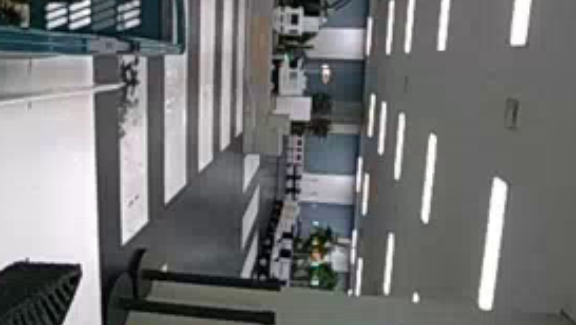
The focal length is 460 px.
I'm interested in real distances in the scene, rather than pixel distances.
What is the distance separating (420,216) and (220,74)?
3.820 metres

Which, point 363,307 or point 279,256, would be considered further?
point 279,256

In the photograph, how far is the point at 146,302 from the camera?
2.477 meters

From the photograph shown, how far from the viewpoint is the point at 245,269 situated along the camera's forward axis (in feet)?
26.008

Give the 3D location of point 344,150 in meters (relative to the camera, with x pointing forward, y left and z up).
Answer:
(13.867, -1.658, 0.362)

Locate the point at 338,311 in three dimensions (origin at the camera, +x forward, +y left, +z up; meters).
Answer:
(2.986, -0.310, -0.937)

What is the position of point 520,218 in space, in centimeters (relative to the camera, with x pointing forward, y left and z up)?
(378.4, -181.6, -43.5)

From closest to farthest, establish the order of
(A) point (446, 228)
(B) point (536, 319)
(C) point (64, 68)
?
(C) point (64, 68) < (B) point (536, 319) < (A) point (446, 228)

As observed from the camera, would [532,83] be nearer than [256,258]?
Yes

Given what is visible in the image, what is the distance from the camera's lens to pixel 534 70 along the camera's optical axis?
364.0 centimetres

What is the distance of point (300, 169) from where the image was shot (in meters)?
14.203

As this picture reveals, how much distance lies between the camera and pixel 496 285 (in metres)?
4.166

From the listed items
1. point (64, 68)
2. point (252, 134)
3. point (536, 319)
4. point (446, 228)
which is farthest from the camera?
point (252, 134)

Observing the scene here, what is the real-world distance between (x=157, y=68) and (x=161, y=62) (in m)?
0.088

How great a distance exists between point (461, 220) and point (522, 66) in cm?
192.4

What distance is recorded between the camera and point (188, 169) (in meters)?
3.865

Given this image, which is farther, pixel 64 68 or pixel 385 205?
pixel 385 205

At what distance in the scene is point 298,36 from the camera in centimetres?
991.6

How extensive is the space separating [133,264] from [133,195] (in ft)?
1.419

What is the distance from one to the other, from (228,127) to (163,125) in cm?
243.6

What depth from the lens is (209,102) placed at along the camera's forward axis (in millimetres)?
4449

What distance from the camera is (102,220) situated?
90.19 inches

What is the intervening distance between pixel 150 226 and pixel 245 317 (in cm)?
98.9
